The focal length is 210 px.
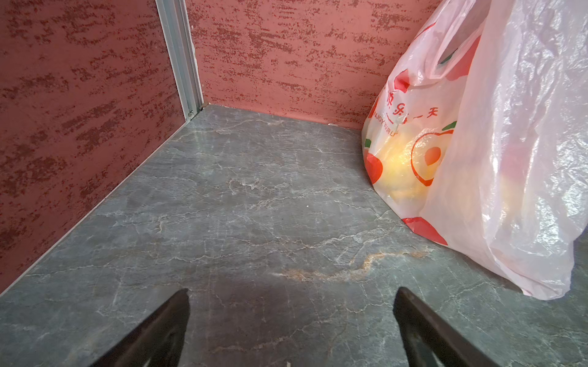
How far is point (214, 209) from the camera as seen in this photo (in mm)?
247

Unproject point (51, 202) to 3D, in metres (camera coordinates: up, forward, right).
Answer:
(-0.022, 0.239, -0.277)

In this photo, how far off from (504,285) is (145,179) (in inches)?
16.73

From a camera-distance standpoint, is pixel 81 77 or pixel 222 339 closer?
pixel 222 339

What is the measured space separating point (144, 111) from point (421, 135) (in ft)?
1.378

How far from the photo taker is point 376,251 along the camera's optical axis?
0.227m

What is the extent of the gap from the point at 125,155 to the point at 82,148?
0.213ft

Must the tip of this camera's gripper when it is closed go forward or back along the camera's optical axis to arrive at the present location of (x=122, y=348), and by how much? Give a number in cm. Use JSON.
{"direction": "back", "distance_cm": 3.0}

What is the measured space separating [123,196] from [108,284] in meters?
0.104

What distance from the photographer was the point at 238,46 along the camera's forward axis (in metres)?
0.384

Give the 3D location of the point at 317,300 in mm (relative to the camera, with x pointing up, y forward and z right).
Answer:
(-99, 186, 23)

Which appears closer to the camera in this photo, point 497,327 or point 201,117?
point 497,327

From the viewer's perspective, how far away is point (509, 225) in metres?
0.190

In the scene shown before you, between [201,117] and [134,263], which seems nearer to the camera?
[134,263]

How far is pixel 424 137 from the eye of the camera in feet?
0.809

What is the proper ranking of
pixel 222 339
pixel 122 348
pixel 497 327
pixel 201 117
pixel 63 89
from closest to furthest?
1. pixel 122 348
2. pixel 222 339
3. pixel 497 327
4. pixel 63 89
5. pixel 201 117

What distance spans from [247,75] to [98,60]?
0.226 meters

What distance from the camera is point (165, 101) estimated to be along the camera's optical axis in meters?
0.395

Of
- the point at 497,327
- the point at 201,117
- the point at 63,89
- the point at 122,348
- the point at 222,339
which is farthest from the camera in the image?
the point at 201,117

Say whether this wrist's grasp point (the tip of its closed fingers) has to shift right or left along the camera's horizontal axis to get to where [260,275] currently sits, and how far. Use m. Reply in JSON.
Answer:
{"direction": "left", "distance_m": 0.029}

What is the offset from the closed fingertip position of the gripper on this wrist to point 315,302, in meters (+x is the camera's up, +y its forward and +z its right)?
(-0.050, 0.090, 0.022)

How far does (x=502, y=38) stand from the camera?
0.175 metres

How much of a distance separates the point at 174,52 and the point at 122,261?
34.8cm

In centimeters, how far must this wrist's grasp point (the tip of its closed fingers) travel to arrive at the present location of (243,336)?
10.0

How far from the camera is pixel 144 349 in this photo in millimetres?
67

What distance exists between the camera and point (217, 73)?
0.421m

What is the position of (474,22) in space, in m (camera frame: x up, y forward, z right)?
(0.163, 0.226, 0.200)
